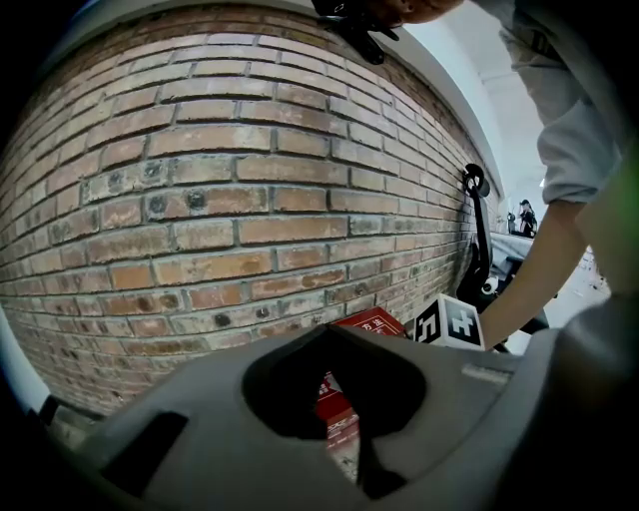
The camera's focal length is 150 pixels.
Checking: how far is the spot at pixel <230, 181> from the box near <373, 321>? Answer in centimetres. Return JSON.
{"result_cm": 46.4}
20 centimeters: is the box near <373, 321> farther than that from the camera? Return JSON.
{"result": true}
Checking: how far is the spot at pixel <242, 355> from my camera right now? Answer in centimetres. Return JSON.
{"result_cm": 6.0}
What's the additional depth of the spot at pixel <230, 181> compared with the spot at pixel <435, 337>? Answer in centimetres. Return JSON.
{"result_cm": 10.3}
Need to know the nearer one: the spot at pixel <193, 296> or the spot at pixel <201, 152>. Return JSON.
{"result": "spot at pixel <201, 152>"}
